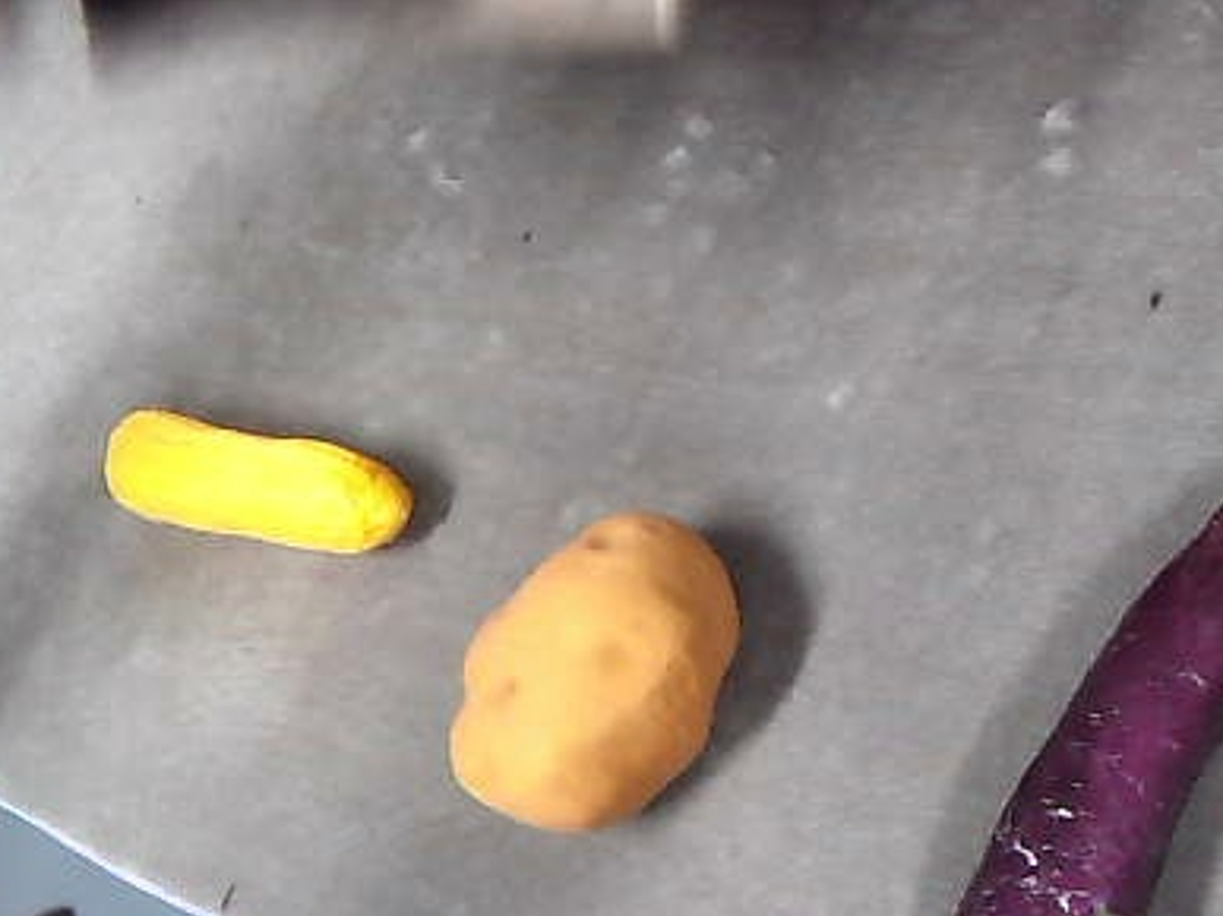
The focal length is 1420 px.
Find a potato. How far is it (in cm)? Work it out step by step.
Position in the image: (598, 668)
Opposite edges: (547, 826), (643, 515)
Size in the image = sqrt((643 - 547)^2 + (826 - 515)^2) = 325 px
Real size ≈ 8.7 cm
Depth = focal length * real size / size in the image = 1420 * 8.7 / 325 = 38.0 cm
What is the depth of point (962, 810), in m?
0.359
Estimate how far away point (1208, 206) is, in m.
0.377
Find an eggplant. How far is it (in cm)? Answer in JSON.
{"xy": [1088, 819], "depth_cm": 30.7}
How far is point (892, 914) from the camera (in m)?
0.360
